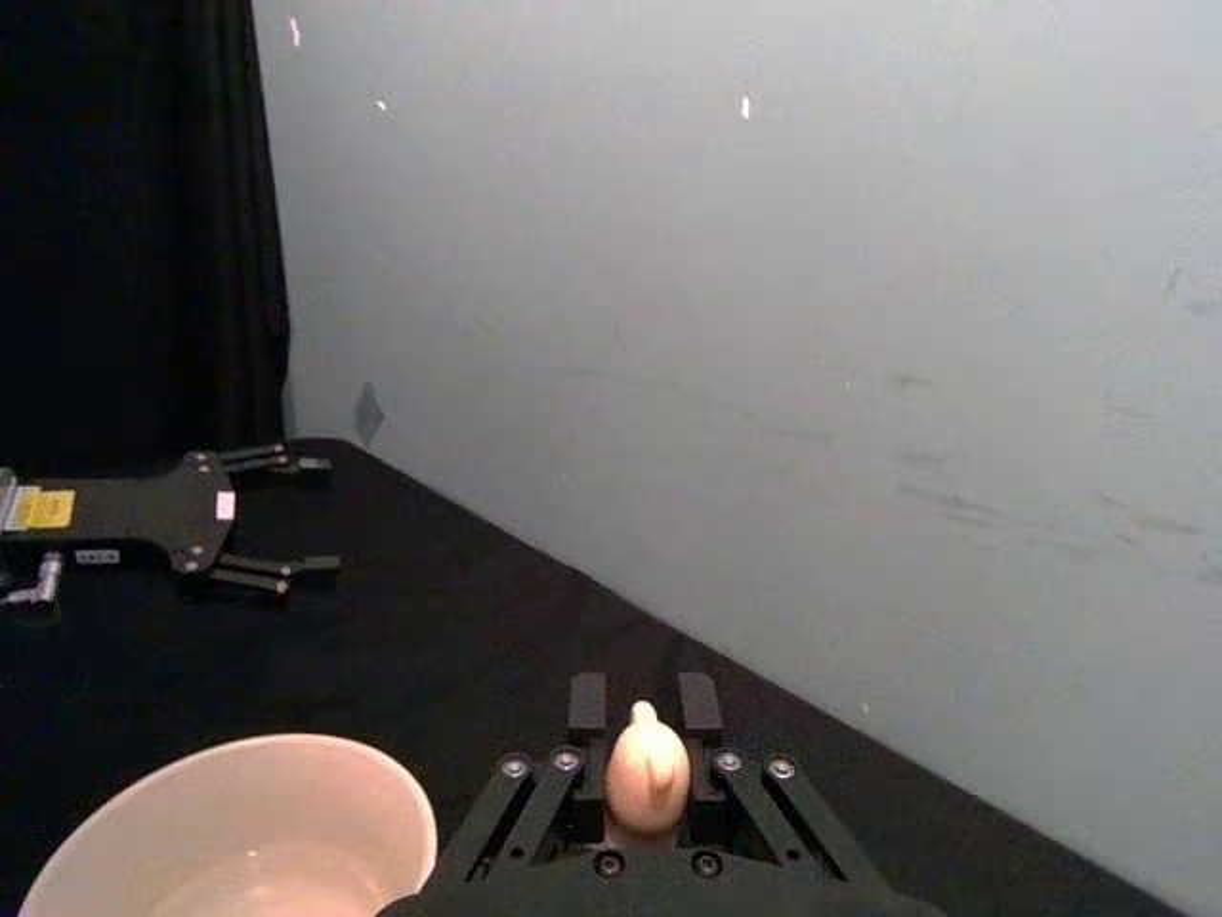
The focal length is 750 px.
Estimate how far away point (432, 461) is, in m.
0.781
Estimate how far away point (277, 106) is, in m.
0.873
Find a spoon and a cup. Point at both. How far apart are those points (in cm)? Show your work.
Spoon: at (650, 770), depth ~ 13.2 cm
Cup: at (230, 826), depth ~ 31.0 cm
Offset in the image plane ~ 19.1 cm
Depth offset = 31.0 - 13.2 = 17.8 cm
Straight-line distance = sqrt(offset in the image plane**2 + depth offset**2) = sqrt(19.1**2 + 17.8**2) = 26.1 cm
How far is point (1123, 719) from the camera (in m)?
0.364
